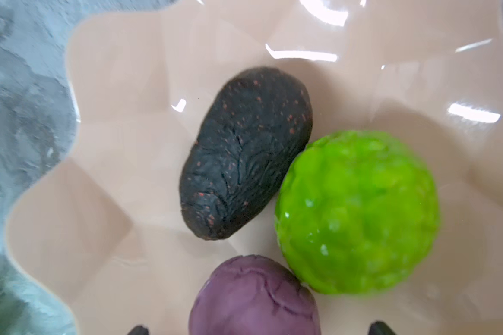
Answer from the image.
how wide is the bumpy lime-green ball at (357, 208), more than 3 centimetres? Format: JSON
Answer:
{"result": true}
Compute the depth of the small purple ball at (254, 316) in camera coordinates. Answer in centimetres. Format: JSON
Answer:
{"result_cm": 10.9}
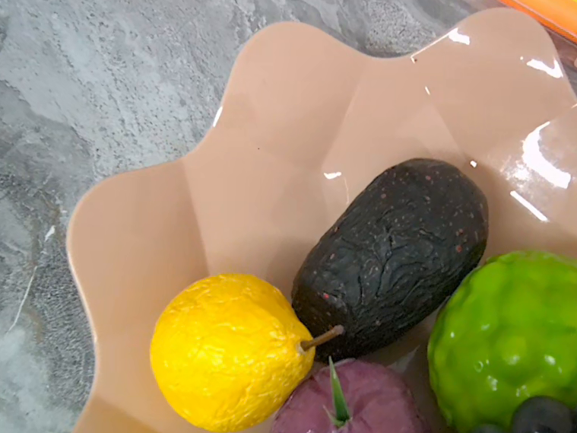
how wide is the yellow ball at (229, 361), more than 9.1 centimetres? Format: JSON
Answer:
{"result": false}
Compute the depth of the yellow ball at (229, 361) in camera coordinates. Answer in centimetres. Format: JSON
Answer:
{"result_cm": 16.0}
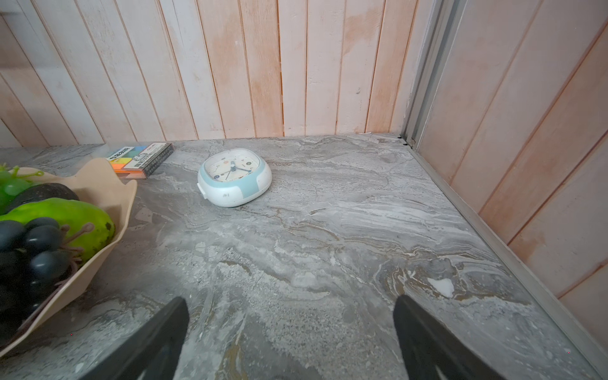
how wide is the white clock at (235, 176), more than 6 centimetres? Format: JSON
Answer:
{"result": true}
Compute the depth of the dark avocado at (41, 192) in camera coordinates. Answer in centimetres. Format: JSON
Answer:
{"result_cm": 22.3}
